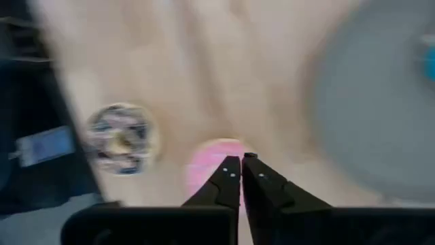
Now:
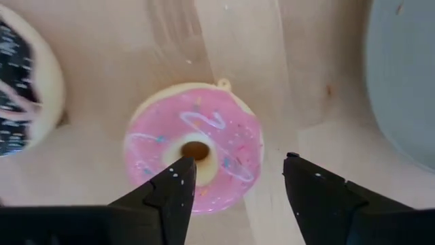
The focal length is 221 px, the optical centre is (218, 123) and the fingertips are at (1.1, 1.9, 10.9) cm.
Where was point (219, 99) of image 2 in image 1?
[236, 146]
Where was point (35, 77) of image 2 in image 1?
[151, 137]
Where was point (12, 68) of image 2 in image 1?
[144, 134]
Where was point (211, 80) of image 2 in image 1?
[233, 137]
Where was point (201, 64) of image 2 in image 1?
[227, 128]
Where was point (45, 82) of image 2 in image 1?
[154, 139]
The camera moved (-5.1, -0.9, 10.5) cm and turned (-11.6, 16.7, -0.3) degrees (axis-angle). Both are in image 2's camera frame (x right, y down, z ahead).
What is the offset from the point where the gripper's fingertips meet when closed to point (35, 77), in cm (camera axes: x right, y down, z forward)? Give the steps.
In image 1: (151, 137)
Lens distortion: small
Without the rotation = (151, 137) rotated by (11.6, -16.7, 0.3) degrees = (70, 90)
Shift in x = 70 − 35 = 35 px
Pixels from centre = 70 − 218 = -148 px
Depth = (focal length × move right − pixels from centre × move ahead) / shift = (221 × (-5.1) − (-148) × 10.5) / 35 = (-1127.1 − (-1554)) / 35 = 426.9 / 35 = 12.2 cm
Right of the camera ≈ -10.3 cm
Down from the camera ≈ -2.5 cm
Offset = (right, down, depth) − fingertips = (-10.3, -2.5, 12.2) − (1.1, 1.9, 10.9) = (-11.4, -4.4, 1.3) cm
Between the fingers? no
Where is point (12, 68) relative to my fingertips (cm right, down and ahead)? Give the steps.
In image 1: (144, 134)
Lens distortion: small
Without the rotation = (144, 134) rotated by (11.6, -16.7, 0.3) degrees = (60, 86)
Shift in x = 60 − 12 = 48 px
Pixels from centre = 60 − 218 = -158 px
Depth = (focal length × move right − pixels from centre × move ahead) / shift = (221 × (-5.1) − (-158) × 10.5) / 48 = (-1127.1 − (-1659)) / 48 = 531.9 / 48 = 11.1 cm
Right of the camera ≈ -10.5 cm
Down from the camera ≈ -2.8 cm
Offset = (right, down, depth) − fingertips = (-10.5, -2.8, 11.1) − (1.1, 1.9, 10.9) = (-11.6, -4.7, 0.2) cm
Between the fingers? no
